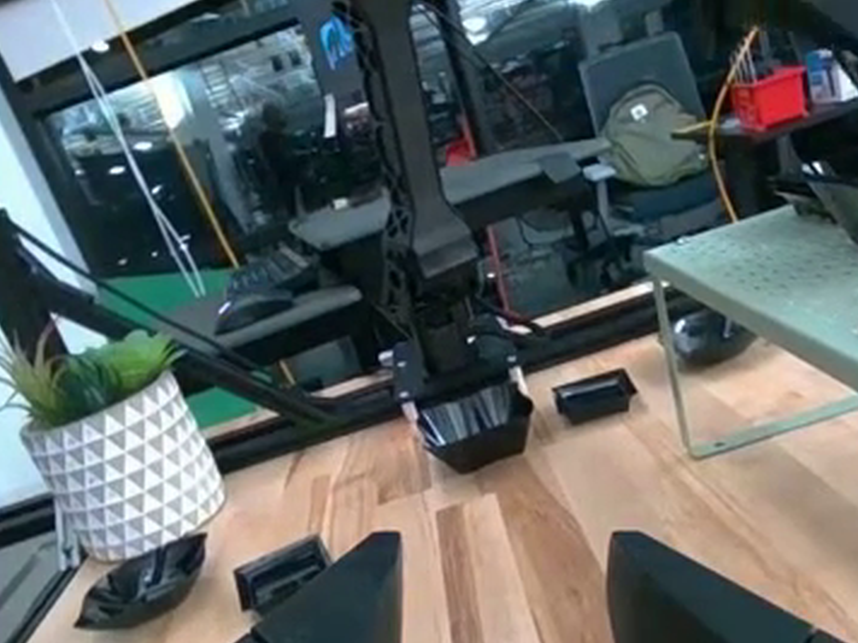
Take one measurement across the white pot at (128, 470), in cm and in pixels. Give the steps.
Physical size ≈ 12.7 cm
Edge pixels: (55, 503), (200, 439)
Size in the image = √((200 - 55)² + (503 - 439)²) = 158 px
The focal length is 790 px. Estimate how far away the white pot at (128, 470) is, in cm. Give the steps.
Distance from the camera = focal length × physical size / size in the image = 790 × 12.7 / 158 = 63.5 cm
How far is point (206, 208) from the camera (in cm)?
339.9
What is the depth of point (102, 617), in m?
0.526
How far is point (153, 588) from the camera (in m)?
0.537
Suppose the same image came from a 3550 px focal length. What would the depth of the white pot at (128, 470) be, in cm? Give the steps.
Distance from the camera = focal length × physical size / size in the image = 3550 × 12.7 / 158 = 285.3 cm
